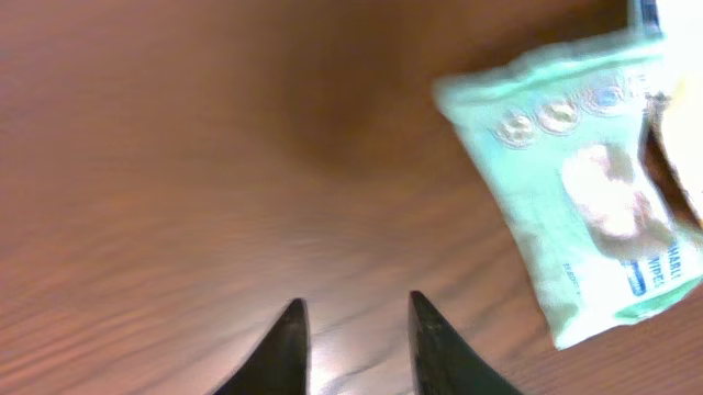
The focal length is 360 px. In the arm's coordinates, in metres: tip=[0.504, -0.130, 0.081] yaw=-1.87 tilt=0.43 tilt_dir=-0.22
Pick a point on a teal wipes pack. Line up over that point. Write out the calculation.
Teal wipes pack: at (545, 114)
Where the gripper would land: (354, 265)
Gap right in the image ≈ 0.084 m
Gap up in the image ≈ 0.072 m
Image right, in the arm's axes = (cos(yaw), sin(yaw)) = (cos(-1.87), sin(-1.87)) = (-0.295, -0.956)
Image up, in the arm's axes = (-sin(yaw), cos(yaw)) = (0.956, -0.295)
Move = gap right × image right + gap up × image up = 0.084 × (-0.295, -0.956) + 0.072 × (0.956, -0.295) = (0.044, -0.102) m
New position = tip + move = (0.504, -0.130) + (0.044, -0.102) = (0.548, -0.232) m
Length of the move = √(0.044² + (-0.102)²) = 0.111 m
Already lined up (within 0.02 m)? 0.111 ≥ 0.02, so no
